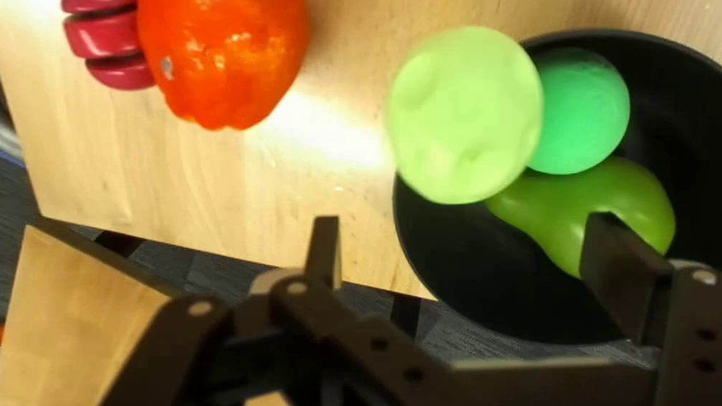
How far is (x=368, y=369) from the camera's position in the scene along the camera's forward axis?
0.081 metres

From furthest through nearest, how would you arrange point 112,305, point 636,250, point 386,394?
point 112,305 → point 636,250 → point 386,394

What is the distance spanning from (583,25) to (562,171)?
0.080 meters

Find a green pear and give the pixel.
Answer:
(577,210)

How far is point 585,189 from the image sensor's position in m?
0.249

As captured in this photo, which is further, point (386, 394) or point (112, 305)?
point (112, 305)

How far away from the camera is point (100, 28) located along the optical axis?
0.271 m

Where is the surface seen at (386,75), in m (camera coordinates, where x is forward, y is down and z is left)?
(0.302, -0.072, -0.015)

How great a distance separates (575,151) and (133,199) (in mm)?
302

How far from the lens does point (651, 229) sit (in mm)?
242

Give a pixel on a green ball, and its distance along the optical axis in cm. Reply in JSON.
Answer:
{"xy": [582, 112], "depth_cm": 22.5}

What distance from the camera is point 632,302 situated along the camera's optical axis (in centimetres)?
12.6

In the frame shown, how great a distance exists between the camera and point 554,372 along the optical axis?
8.7 cm

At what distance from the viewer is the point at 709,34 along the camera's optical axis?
26.1 centimetres

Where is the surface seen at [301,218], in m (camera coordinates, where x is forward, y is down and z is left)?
(0.362, 0.010, 0.040)

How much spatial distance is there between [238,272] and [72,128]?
3.458 feet

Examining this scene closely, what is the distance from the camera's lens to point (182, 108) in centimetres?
26.3

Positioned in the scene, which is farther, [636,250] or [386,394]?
[636,250]

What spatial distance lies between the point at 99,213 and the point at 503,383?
15.18 inches
